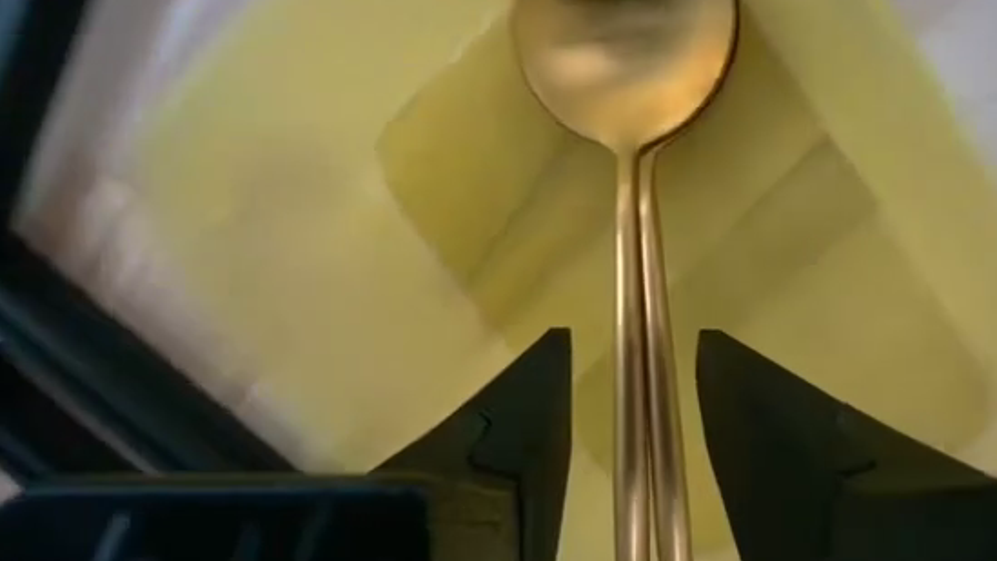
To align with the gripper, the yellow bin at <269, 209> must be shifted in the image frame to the right.
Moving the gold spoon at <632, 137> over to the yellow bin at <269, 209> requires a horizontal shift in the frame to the left.
